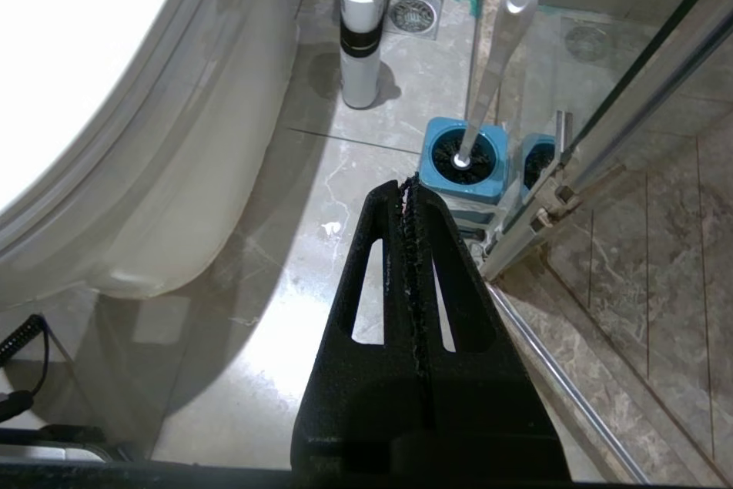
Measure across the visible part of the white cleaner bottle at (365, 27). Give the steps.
Actual size ≈ 5.6 cm
Endpoints: (341, 25), (382, 29)
Size in pixels = √((382 − 341)² + (29 − 25)²) = 41 px
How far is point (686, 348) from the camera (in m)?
0.647
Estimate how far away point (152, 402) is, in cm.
65.8
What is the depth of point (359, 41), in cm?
67.0
